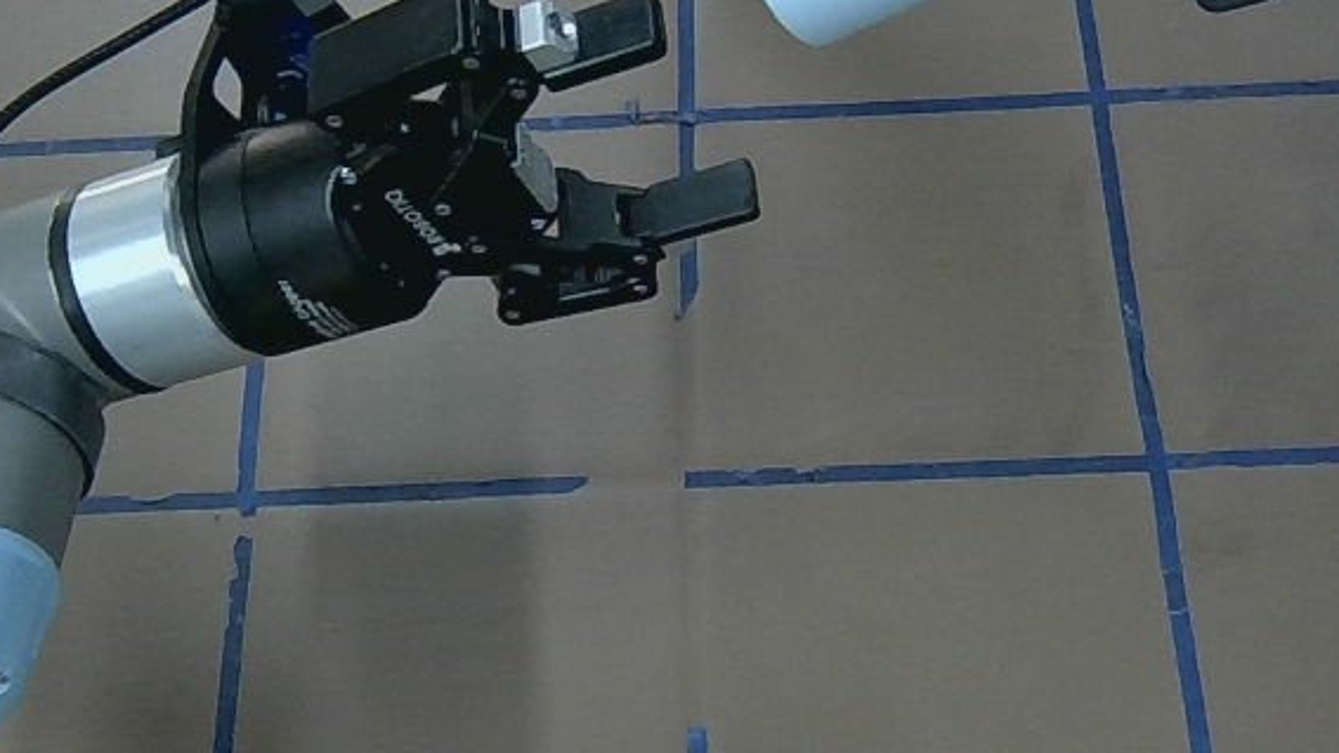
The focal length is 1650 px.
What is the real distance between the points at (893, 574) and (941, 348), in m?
0.14
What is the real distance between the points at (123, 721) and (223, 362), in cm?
34.7
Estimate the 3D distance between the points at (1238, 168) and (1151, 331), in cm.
12.3
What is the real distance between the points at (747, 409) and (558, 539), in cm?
12.6
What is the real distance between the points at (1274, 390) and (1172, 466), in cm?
7.5
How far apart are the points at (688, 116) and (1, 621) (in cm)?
59.3
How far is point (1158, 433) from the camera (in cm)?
87.9
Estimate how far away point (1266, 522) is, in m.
0.86
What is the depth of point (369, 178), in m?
0.52
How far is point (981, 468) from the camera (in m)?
0.88
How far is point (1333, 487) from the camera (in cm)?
86.3
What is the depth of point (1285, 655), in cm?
82.9
